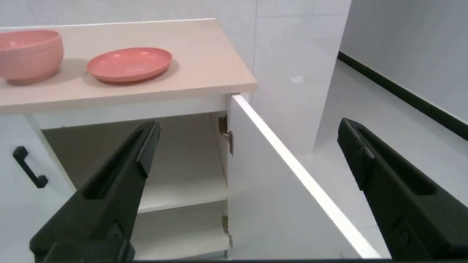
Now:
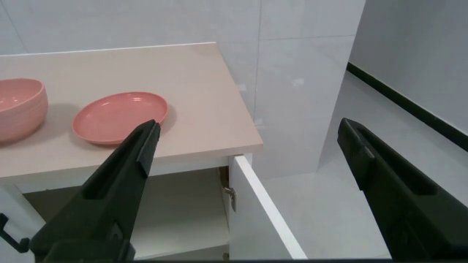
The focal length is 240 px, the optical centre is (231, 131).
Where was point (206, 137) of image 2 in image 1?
[206, 79]
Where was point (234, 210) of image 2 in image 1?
[232, 154]
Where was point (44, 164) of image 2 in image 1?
[62, 95]
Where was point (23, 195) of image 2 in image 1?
[42, 131]
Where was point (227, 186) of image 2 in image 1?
[225, 132]
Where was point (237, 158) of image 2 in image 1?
[234, 97]
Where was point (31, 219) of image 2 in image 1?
[48, 156]
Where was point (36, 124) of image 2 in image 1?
[54, 67]
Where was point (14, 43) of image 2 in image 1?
[26, 17]
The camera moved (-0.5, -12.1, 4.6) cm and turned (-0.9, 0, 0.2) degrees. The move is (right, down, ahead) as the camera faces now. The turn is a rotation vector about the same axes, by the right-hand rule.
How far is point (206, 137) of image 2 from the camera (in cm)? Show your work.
Match in image 1: (206, 79)
Lens distortion: small
Without the rotation = (206, 79) rotated by (0.9, 0, -0.2) degrees = (206, 75)
Shift in y = 75 - 137 = -62 px
Pixels from centre = 75 - 131 = -56 px
Depth = (focal length · move down - pixels from centre · move ahead) / shift = (240 · (-12.1) - (-56) · 4.6) / (-62) = (-2904 - (-257.6)) / (-62) = -2646.4 / (-62) = 42.7 cm
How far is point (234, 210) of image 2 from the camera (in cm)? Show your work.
Match in image 1: (232, 154)
Lens distortion: small
Without the rotation = (232, 154) rotated by (0.9, 0, -0.2) degrees = (232, 150)
Shift in y = 150 - 210 = -60 px
Pixels from centre = 150 - 131 = 19 px
Depth = (focal length · move down - pixels from centre · move ahead) / shift = (240 · (-12.1) - 19 · 4.6) / (-60) = (-2904 - 87.4) / (-60) = -2991.4 / (-60) = 49.9 cm
